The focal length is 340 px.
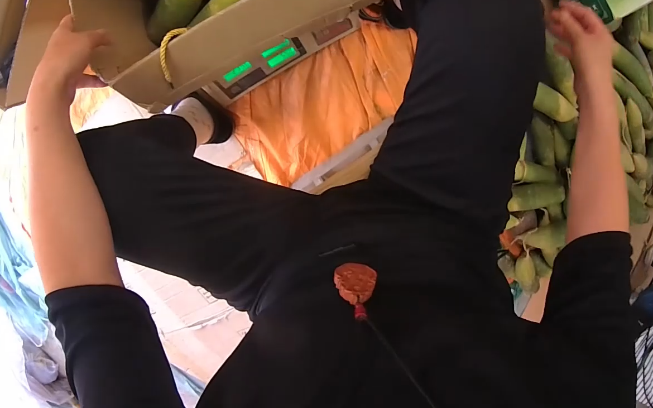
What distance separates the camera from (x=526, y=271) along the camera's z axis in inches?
29.21

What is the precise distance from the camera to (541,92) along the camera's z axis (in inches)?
24.02

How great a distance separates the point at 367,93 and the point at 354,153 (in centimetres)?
12.4

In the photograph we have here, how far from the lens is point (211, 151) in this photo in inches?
27.55

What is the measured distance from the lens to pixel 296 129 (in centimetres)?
68.1

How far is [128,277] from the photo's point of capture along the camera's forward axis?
0.835 m

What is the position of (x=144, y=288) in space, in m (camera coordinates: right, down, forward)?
(-0.511, 0.252, 0.853)

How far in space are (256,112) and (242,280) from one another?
0.393 metres

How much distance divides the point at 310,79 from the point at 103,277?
539mm

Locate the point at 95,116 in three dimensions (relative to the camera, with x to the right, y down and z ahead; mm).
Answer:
(-544, -191, 652)

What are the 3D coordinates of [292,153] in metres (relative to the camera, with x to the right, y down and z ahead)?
(-0.071, -0.105, 0.705)

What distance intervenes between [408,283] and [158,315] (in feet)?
2.808

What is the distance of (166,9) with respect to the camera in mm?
382

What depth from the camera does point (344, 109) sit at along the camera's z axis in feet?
2.236

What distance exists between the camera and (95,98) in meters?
0.652

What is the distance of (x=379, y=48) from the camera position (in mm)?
622

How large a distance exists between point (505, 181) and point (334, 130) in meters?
0.416

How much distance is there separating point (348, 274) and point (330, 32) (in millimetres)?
495
